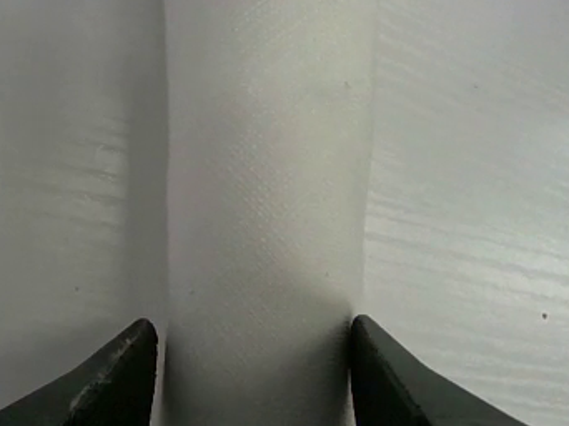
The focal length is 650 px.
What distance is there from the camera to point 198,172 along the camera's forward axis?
0.475 feet

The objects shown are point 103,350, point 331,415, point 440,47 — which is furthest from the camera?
point 440,47

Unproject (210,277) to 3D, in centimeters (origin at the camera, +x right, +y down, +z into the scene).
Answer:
(-1.6, 1.4, 14.1)

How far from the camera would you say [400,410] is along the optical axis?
3.80 inches

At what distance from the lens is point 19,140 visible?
0.15 meters

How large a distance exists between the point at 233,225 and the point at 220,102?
2.7cm

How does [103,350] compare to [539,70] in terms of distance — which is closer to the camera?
[103,350]

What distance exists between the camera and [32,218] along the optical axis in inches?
5.92

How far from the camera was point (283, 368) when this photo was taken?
0.14 metres

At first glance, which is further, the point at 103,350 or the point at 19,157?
the point at 19,157

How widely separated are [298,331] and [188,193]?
3.9cm

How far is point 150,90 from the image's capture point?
0.16 metres

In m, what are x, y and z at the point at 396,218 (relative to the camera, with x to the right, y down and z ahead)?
(0.033, 0.002, 0.195)

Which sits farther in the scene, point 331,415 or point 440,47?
point 440,47

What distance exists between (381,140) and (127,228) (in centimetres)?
7.9

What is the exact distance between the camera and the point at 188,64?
150 mm

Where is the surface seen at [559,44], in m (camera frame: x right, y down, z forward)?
(0.092, -0.056, 0.226)

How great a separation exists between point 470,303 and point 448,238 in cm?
2.2

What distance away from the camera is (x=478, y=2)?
21.1 cm

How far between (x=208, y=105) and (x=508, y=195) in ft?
0.37

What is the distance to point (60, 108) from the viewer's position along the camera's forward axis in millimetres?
154

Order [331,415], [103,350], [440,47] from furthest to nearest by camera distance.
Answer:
[440,47]
[331,415]
[103,350]

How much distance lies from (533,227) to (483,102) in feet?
0.15
